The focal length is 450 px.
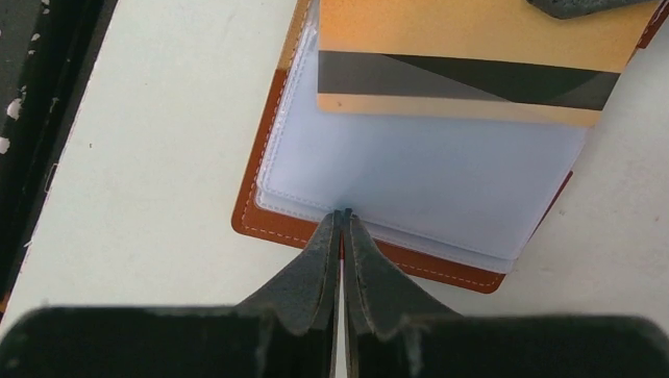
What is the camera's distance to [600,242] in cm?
17.5

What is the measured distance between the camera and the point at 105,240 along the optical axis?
0.156 meters

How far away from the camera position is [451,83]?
128 millimetres

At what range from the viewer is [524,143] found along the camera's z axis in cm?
13.9

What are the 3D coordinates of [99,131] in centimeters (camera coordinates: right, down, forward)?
(-7.2, -1.8, 13.9)

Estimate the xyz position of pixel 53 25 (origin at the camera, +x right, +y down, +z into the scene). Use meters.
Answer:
(-0.077, -0.045, 0.123)

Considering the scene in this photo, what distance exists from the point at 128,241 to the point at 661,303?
21.9cm

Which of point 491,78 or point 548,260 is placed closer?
point 491,78

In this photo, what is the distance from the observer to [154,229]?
0.511ft

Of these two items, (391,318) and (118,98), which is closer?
(391,318)

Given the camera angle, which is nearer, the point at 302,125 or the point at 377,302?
the point at 377,302

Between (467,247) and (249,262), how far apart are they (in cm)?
7.8

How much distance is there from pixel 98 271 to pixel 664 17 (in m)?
0.207

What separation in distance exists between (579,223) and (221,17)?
0.482 ft

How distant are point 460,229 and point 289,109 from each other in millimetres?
70

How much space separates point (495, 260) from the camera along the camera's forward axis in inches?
6.22

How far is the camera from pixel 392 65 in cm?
12.5

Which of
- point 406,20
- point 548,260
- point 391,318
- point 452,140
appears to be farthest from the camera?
point 548,260

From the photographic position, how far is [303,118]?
5.30 inches

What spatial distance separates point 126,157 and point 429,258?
0.352ft

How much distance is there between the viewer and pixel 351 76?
0.126m

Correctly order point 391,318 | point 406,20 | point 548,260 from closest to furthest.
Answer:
point 391,318 → point 406,20 → point 548,260

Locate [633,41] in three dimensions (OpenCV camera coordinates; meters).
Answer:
(0.083, -0.041, 0.120)
